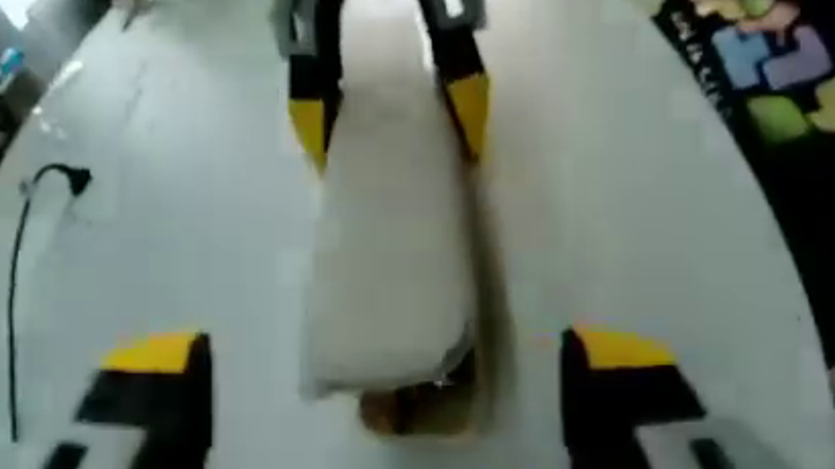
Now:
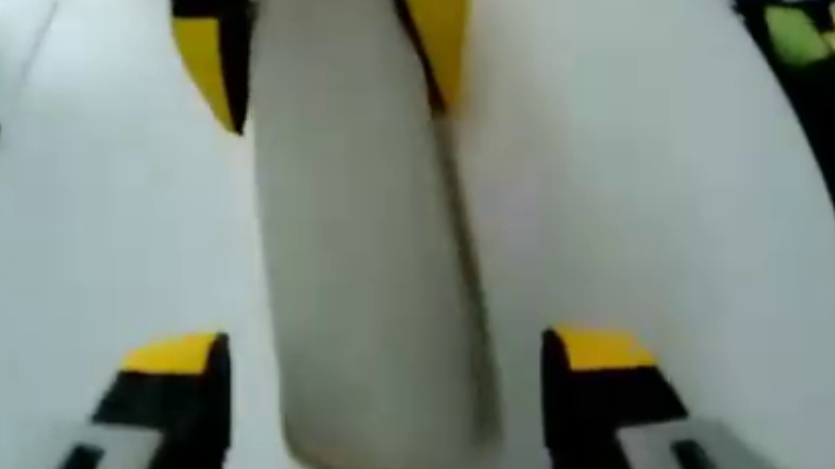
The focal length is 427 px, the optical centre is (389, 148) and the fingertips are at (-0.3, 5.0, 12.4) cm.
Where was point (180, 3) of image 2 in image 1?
[294, 88]
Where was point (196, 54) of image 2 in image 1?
[307, 128]
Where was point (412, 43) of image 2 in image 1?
[452, 123]
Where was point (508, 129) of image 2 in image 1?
[524, 182]
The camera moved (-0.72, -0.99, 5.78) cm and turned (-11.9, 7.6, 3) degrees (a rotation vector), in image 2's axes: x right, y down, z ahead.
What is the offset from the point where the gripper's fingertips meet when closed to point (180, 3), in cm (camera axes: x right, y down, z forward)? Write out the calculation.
Match in image 1: (294, 88)
Lens distortion: too large to triangulate
Depth ~ 13.2 cm
Right of the camera ~ -7.4 cm
Down from the camera ~ -5.1 cm
From the fingertips = (right, down, depth) - fingertips = (-7.4, -5.1, 13.2) - (-0.3, 5.0, 12.4) = (-7.1, -10.1, 0.8) cm
Would closing now pinch that exact spot? no
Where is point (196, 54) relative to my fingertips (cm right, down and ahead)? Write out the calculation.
Match in image 1: (307, 128)
Lens distortion: too large to triangulate
Depth ~ 13.7 cm
Right of the camera ~ -6.8 cm
Down from the camera ~ -3.3 cm
From the fingertips = (right, down, depth) - fingertips = (-6.8, -3.3, 13.7) - (-0.3, 5.0, 12.4) = (-6.5, -8.3, 1.3) cm
Would closing now pinch that exact spot? no
